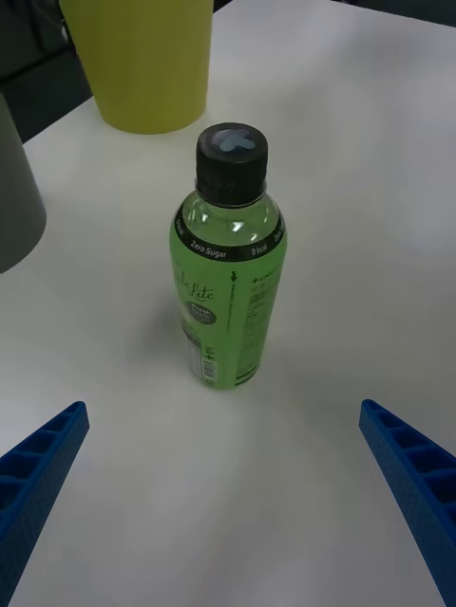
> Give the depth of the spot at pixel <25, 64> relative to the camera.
205.8 cm.
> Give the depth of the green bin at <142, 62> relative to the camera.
43.0 cm.
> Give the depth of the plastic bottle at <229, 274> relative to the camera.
18.2 cm.
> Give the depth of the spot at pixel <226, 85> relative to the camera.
59.1 cm.
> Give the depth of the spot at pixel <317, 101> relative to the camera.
57.2 cm.
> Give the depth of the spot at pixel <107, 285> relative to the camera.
36.4 cm.
